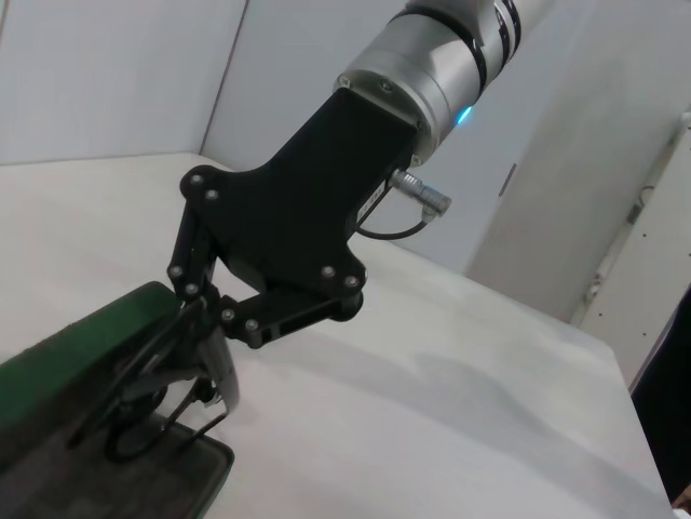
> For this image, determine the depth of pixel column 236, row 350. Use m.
About 0.433m from the camera.
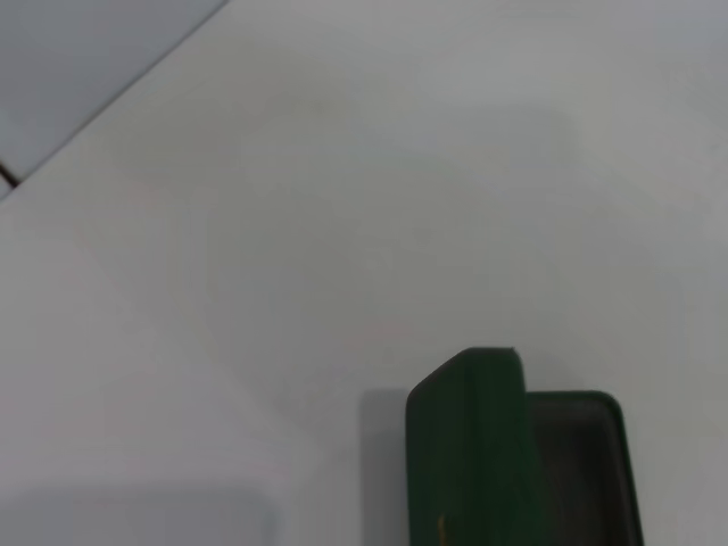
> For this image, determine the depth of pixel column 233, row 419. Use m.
About 0.275m from the camera.
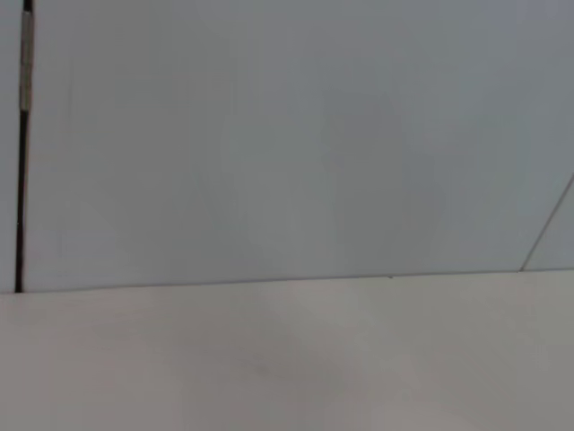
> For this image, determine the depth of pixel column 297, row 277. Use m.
About 0.382m from the camera.
